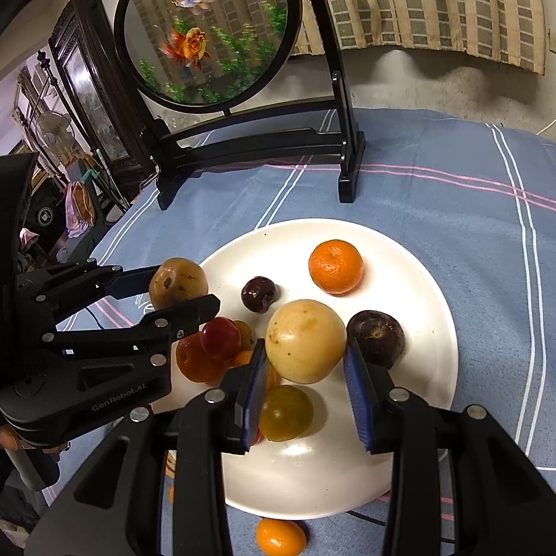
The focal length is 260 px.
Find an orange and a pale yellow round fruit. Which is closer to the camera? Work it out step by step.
Orange: pixel (336, 263), depth ≈ 20.6 cm
Pale yellow round fruit: pixel (305, 332), depth ≈ 10.1 cm
Comparison: 10.1 < 20.6
Answer: pale yellow round fruit
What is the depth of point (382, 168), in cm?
31.6
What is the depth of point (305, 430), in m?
0.155
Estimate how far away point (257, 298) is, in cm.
22.4
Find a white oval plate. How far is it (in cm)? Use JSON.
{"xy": [319, 474], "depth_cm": 14.8}
